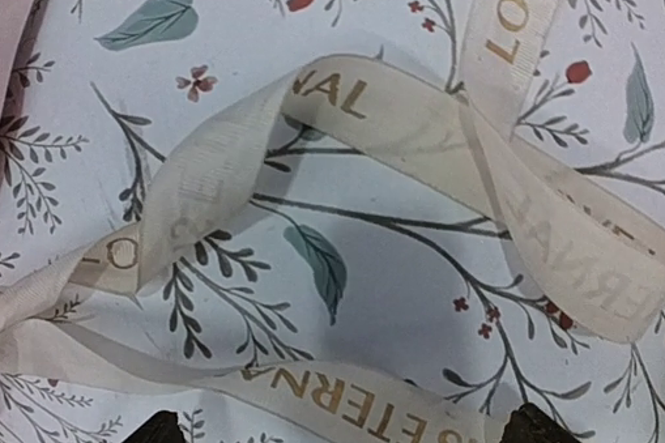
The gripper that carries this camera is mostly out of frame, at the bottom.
Seen from the wrist camera, the cream printed ribbon at (602, 262) sits off the gripper axis vertically, at 1.7in up.
The left-right offset of the cream printed ribbon at (602, 262) with respect to the end effector is 2.1in to the right.
